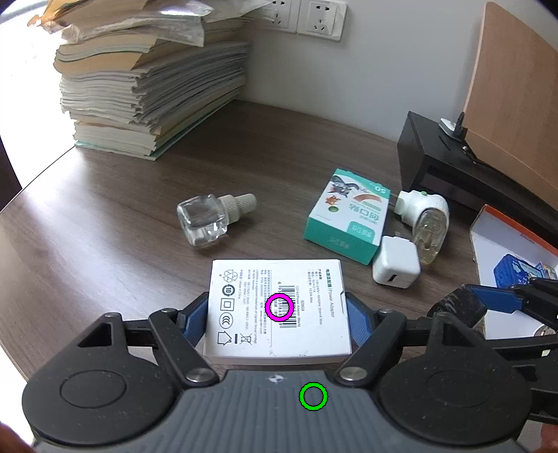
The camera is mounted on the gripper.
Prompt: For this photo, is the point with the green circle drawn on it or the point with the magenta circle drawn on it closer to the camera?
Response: point with the green circle drawn on it

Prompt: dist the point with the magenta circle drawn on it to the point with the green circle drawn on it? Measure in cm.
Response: 7.9

